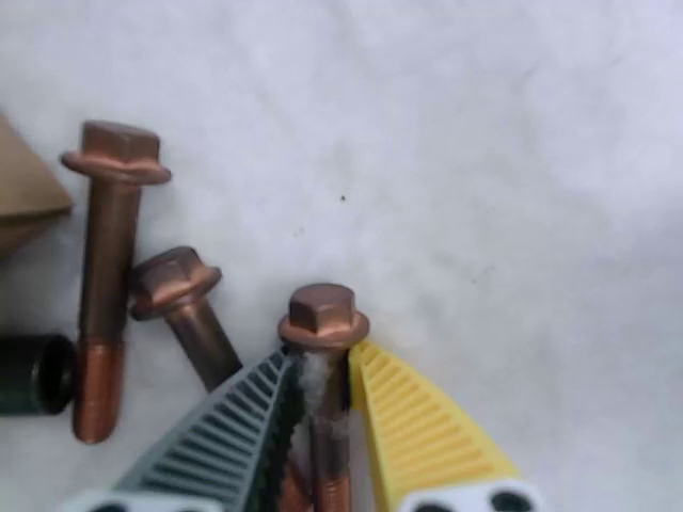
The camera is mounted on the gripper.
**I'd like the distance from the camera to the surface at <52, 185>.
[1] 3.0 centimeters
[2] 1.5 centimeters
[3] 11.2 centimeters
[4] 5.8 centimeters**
[3] 11.2 centimeters

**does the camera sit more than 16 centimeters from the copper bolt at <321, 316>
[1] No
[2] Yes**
[1] No

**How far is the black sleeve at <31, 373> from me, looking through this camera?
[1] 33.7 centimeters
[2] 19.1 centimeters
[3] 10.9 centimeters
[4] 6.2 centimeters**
[3] 10.9 centimeters

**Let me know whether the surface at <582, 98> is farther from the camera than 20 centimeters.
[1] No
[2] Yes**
[1] No

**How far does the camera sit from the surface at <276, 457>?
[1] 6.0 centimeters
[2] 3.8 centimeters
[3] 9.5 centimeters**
[3] 9.5 centimeters

